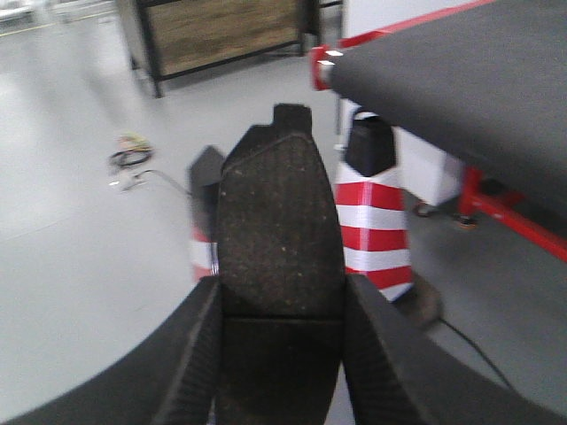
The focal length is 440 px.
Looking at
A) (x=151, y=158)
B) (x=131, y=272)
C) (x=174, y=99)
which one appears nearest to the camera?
(x=131, y=272)

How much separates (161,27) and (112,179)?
3.510 ft

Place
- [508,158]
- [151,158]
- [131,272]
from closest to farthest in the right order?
[508,158] → [131,272] → [151,158]

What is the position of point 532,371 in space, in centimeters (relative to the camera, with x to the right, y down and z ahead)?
(66.3, 45.9, 116.7)

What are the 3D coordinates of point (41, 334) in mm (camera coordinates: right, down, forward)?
(-755, 426, 1385)

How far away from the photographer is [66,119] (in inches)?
103.49

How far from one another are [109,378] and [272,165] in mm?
64

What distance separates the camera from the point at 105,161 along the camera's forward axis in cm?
220.3

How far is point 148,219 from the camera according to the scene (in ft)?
5.913

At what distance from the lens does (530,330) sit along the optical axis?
1.265 meters

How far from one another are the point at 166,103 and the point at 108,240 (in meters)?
1.232

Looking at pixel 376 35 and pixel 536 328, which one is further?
pixel 536 328

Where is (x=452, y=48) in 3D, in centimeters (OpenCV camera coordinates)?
(33.8, -30.0, 87.2)

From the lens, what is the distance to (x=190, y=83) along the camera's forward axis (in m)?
2.907

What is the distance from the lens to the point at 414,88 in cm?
77.5

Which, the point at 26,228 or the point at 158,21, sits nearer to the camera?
the point at 26,228

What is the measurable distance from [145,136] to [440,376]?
244.4cm

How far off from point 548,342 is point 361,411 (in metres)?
1.390

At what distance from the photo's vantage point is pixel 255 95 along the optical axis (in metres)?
2.672

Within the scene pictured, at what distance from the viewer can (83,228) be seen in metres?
1.791

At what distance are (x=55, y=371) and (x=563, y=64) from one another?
145.3 centimetres

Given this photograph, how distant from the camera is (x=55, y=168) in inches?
86.27

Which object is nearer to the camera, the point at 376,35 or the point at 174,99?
the point at 376,35
